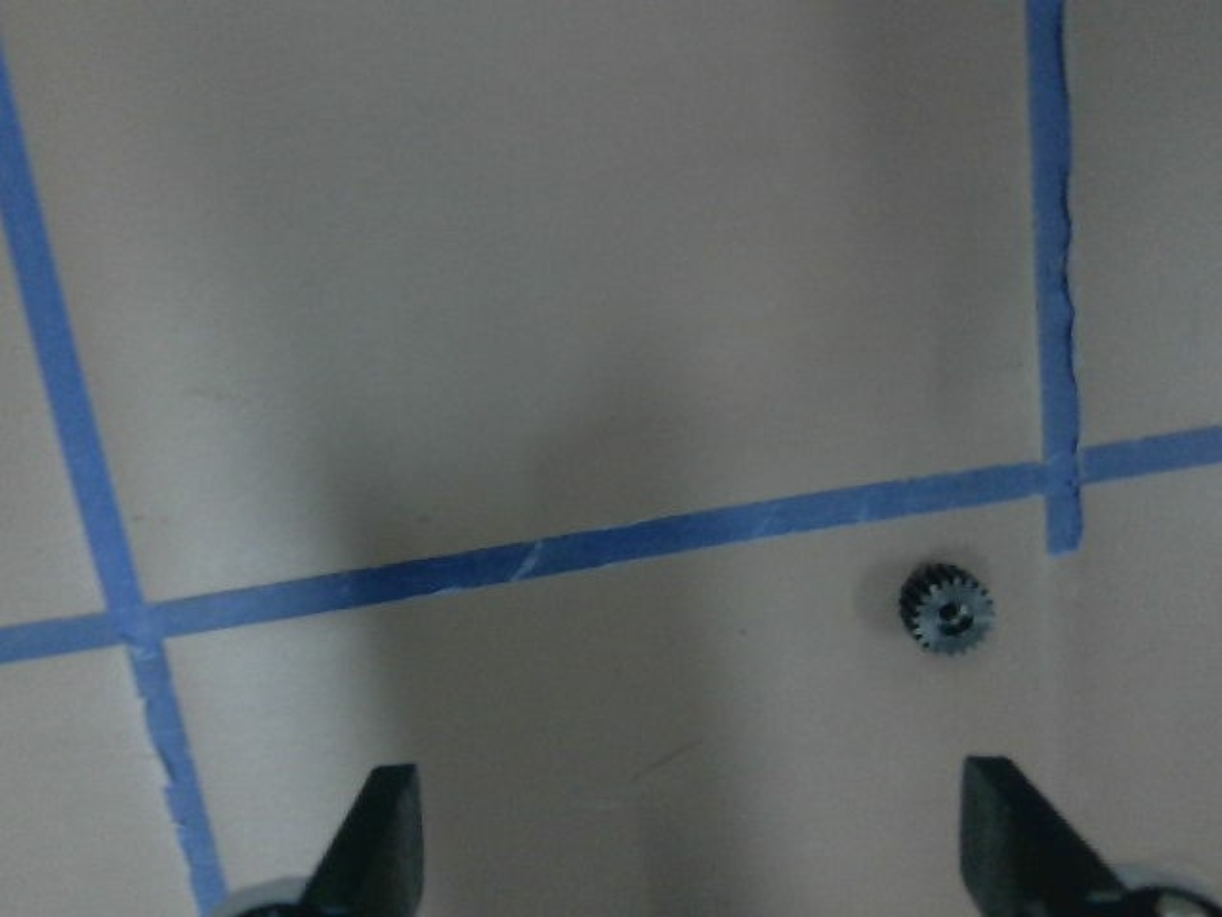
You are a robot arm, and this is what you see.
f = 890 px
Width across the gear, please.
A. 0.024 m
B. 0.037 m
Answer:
A
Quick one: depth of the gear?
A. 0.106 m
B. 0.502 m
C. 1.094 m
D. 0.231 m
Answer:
D
